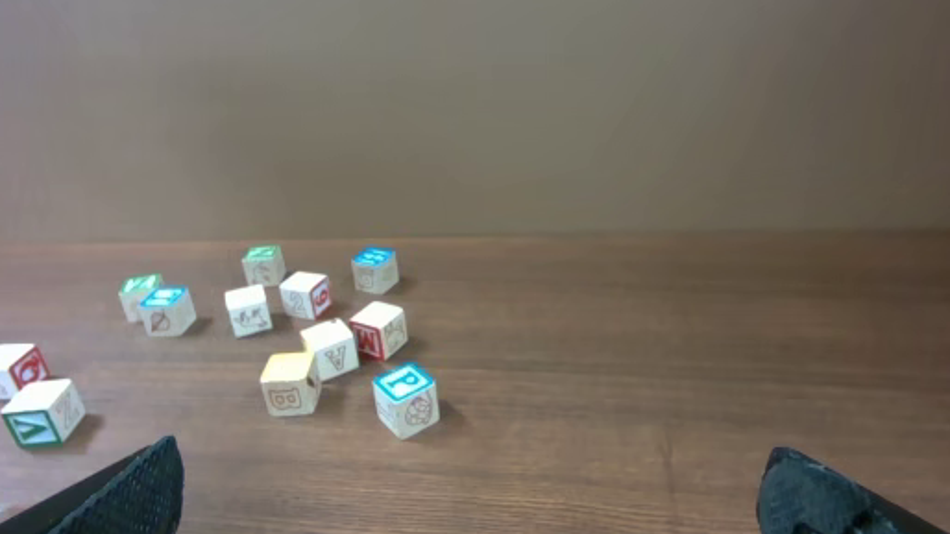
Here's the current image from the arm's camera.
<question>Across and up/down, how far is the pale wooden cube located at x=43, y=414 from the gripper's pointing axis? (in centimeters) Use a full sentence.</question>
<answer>The in-plane displacement from the gripper axis to the pale wooden cube located at x=43, y=414 amounts to 27.3 cm to the left and 17.6 cm down.</answer>
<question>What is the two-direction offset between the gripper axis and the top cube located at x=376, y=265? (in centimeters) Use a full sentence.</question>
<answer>To line the gripper up with the top cube located at x=376, y=265 in its own frame, it should move 8.6 cm to the left and 15.4 cm down.</answer>
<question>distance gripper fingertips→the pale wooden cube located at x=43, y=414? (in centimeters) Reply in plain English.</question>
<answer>Distance from the fingertips to the pale wooden cube located at x=43, y=414: 39.6 cm.</answer>
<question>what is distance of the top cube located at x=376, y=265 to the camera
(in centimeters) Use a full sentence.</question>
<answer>The distance from the camera to the top cube located at x=376, y=265 comes out to 52.8 cm.</answer>
